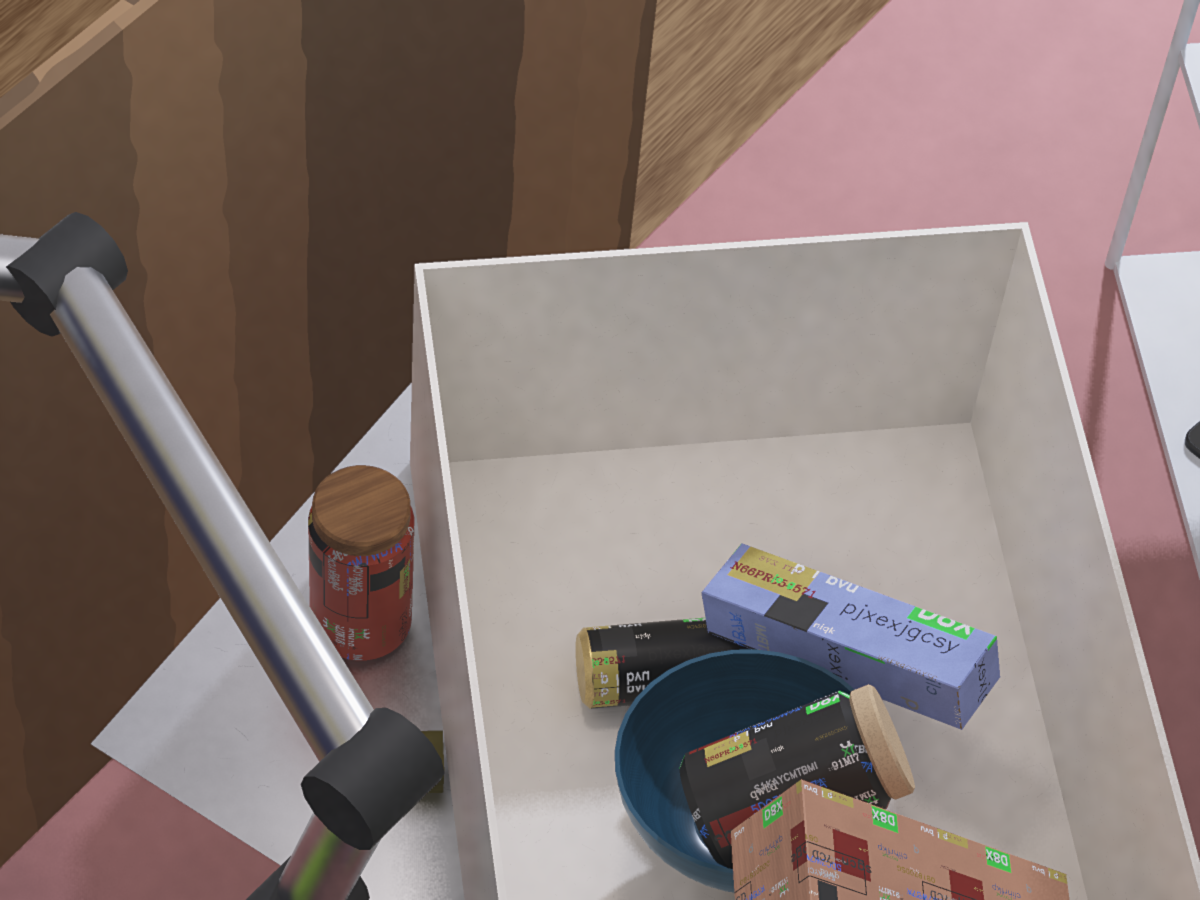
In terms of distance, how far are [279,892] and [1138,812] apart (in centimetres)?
51.4

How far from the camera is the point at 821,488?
2.263 metres

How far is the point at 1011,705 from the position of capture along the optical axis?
7.123 ft

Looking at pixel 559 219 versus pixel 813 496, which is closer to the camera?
pixel 813 496

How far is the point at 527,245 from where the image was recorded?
3131 mm

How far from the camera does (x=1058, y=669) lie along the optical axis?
6.952 ft

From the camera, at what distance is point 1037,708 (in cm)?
217.1

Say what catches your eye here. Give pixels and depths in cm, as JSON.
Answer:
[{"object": "box", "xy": [853, 634], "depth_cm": 205.4}]

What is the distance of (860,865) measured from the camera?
1.838 metres

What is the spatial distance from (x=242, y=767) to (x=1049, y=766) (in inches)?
20.72

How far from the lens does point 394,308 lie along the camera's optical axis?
9.693ft

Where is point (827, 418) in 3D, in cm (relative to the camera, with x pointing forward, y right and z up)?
(227.5, 15.8, 2.2)

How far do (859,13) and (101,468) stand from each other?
1265 millimetres

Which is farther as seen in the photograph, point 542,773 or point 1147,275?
point 1147,275

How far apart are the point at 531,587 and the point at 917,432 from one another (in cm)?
30.3

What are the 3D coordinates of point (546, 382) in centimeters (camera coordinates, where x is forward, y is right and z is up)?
(219.5, -3.6, 4.5)

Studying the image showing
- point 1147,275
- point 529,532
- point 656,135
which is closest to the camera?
point 529,532

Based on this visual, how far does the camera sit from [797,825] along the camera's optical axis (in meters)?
1.835
